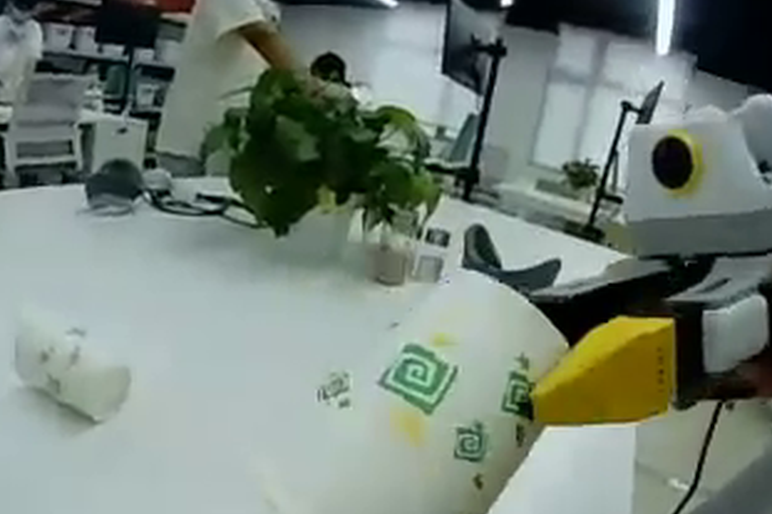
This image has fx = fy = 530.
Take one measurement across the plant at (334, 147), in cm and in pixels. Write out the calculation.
Real span ≈ 31.7 cm
Edges: (232, 156), (425, 140)
Span in the image = √((425 − 232)² + (156 − 140)²) = 194 px
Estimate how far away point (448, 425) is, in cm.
11.8
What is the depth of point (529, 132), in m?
5.641
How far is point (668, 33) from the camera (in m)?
4.270
